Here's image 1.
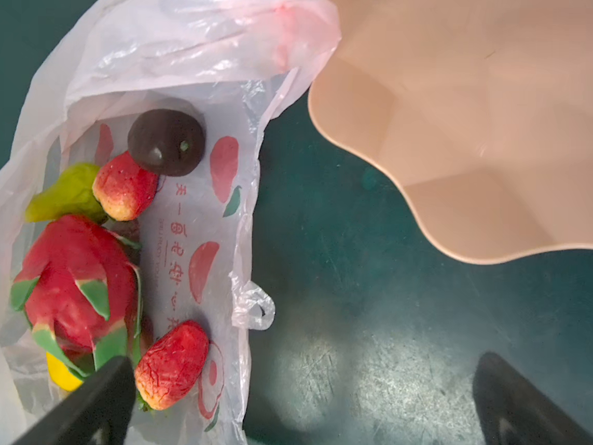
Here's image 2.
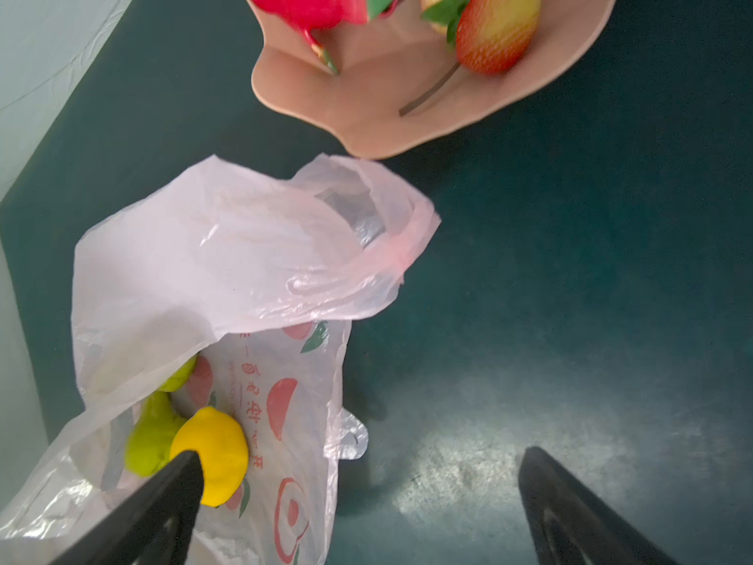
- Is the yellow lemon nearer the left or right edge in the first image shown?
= left
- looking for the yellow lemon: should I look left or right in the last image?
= left
